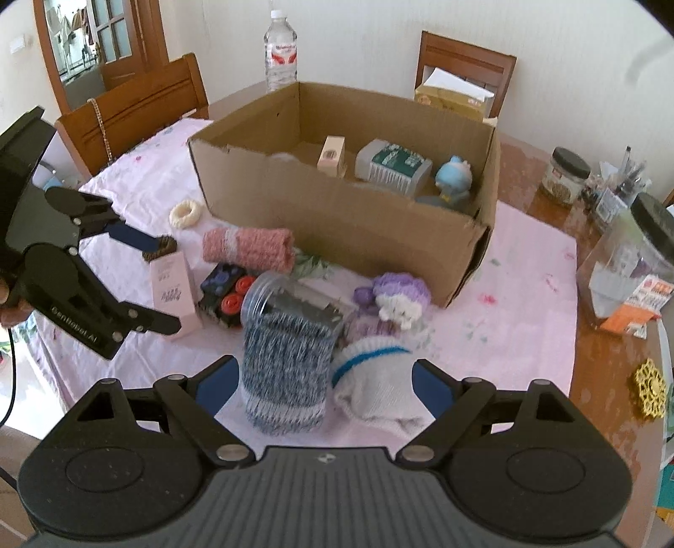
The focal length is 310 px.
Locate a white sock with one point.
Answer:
[379, 390]

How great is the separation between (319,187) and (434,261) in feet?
0.351

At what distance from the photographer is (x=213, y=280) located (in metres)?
0.265

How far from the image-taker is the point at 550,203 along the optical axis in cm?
39.8

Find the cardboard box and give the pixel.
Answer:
(337,211)

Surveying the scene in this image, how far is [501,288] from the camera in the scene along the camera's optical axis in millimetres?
291

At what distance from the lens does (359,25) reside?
100.6cm

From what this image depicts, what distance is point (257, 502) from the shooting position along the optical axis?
41mm

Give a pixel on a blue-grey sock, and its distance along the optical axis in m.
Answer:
(284, 375), 0.183 m

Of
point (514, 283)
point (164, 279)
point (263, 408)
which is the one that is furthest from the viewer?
point (514, 283)

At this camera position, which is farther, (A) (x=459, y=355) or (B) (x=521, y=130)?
(B) (x=521, y=130)

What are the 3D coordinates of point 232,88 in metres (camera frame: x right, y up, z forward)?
(-0.576, 1.232, 1.575)

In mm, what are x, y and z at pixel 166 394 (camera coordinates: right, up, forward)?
(-45, -29, 77)

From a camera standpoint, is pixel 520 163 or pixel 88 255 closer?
pixel 88 255

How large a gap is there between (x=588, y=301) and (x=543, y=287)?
0.218ft

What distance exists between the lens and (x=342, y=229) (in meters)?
0.262

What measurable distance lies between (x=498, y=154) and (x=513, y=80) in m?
1.079

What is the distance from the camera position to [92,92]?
1695 mm

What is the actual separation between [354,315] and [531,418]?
0.211 m

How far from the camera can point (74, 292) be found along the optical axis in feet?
0.471
